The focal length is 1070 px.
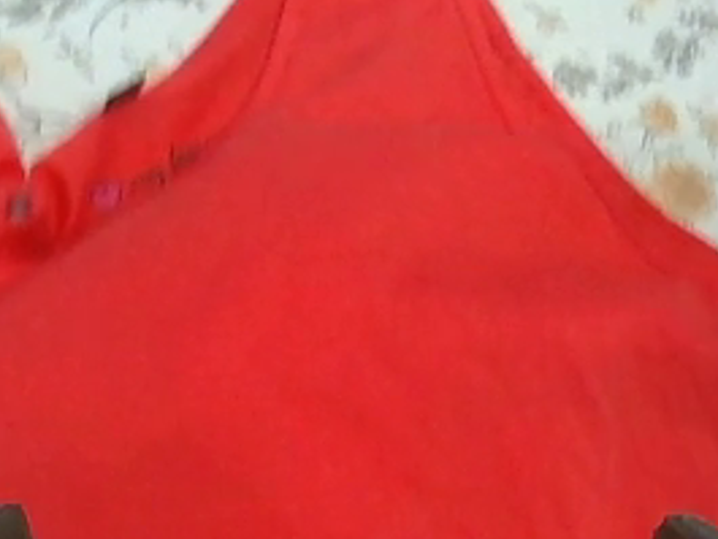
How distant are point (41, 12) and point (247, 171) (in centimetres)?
10.3

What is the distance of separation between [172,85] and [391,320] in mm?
124

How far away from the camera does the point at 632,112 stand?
19.22 inches

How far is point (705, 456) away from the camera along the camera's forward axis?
418 mm

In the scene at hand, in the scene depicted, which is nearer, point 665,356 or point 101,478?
point 101,478

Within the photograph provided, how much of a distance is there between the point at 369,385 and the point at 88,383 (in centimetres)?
10.1

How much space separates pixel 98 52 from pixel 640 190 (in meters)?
0.23

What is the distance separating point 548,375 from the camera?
1.352 ft

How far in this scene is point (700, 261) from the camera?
1.497 ft

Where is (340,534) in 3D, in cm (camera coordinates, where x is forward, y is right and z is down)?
(35.1, -0.6, 8.9)

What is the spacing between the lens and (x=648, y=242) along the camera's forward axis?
0.46 metres

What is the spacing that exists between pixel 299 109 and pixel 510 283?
109 mm

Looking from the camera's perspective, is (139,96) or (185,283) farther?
(139,96)

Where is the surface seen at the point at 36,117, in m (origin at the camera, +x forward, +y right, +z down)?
(0.403, -0.120, -0.056)

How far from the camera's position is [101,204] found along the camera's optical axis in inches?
15.41

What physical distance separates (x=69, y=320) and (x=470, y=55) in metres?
0.22

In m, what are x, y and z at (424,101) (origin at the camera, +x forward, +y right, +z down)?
(0.452, 0.027, -0.068)

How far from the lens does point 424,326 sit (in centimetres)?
40.4

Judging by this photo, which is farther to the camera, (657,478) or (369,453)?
(657,478)

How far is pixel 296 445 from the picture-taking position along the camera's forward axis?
0.36 metres

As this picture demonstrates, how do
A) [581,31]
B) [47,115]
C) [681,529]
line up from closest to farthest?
1. [681,529]
2. [47,115]
3. [581,31]

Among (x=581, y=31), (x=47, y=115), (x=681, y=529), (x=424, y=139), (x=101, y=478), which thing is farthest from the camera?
(x=581, y=31)

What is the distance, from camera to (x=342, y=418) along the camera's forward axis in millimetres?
372
